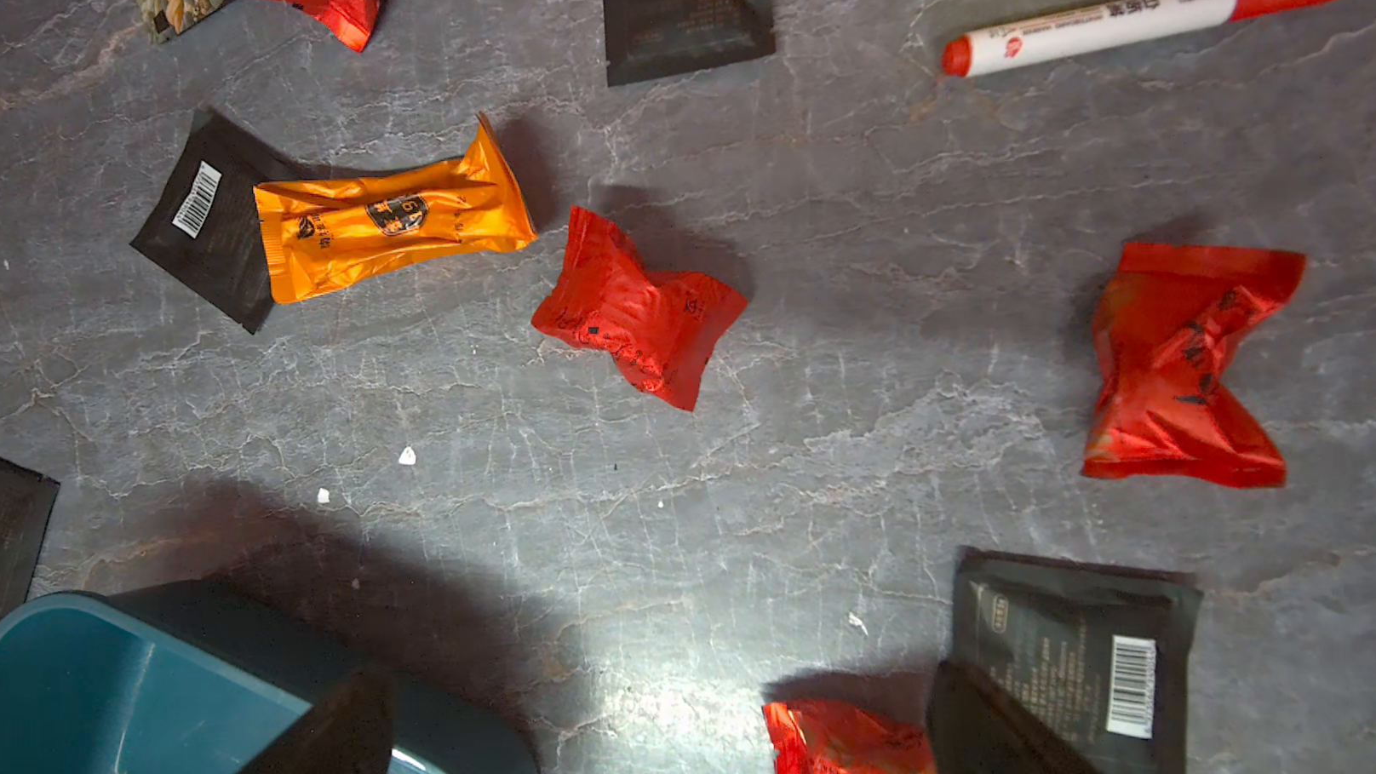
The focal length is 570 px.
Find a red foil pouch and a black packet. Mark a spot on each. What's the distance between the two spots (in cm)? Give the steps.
Red foil pouch: at (1183, 302), depth ≈ 21.1 cm
Black packet: at (1075, 635), depth ≈ 23.1 cm
Gap in the image plane ≈ 12.5 cm
Depth gap = 23.1 − 21.1 = 2.0 cm
Distance = √(gap in the image plane² + depth gap²) = √(12.5² + 2.0²) = 12.7 cm
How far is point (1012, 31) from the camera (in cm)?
23.8
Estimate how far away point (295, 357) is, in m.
0.298
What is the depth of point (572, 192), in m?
0.281
